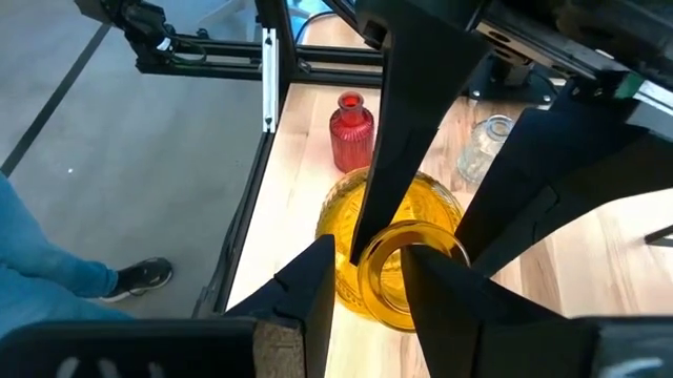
Input: With +z pointing forward from the camera, does the yellow vase seen at 370,282 have the lesser z coordinate compared with the red vase seen at 351,120?
A) no
B) yes
Output: B) yes
Input: Comparing closeness to the camera, which of these claims is accurate: the red vase seen at 351,120 is nearer or the yellow vase seen at 370,282 is nearer?
A) the red vase is nearer
B) the yellow vase is nearer
Output: B) the yellow vase is nearer
